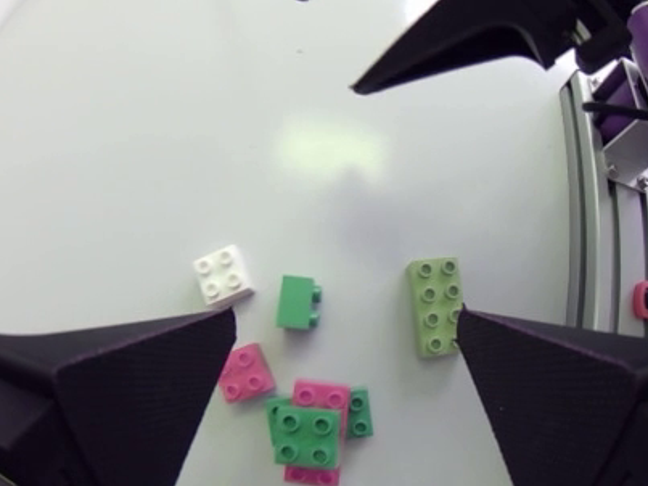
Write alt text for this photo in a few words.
Gripper above colourful toy bricks on a white surface
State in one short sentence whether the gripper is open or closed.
The gripper is open.
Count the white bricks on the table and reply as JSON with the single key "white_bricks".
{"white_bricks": 1}
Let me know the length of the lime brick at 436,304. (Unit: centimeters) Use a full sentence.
A ruler laid along the lime brick at 436,304 would read about 6.3 cm.
